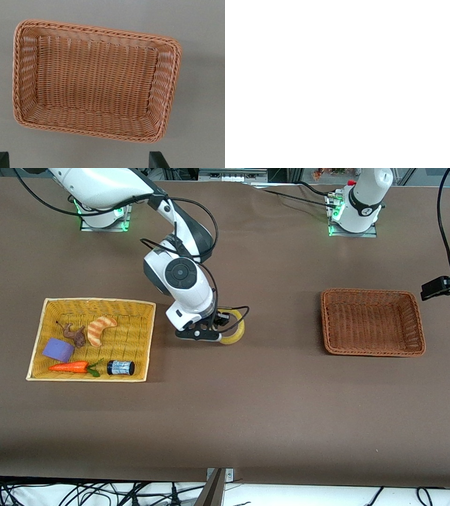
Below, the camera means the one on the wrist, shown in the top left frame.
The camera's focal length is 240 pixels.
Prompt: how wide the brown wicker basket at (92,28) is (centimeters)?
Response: 24.0 centimeters

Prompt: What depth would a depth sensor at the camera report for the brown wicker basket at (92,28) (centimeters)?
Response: 47.0 centimeters

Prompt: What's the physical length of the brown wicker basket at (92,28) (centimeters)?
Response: 34.3 centimeters

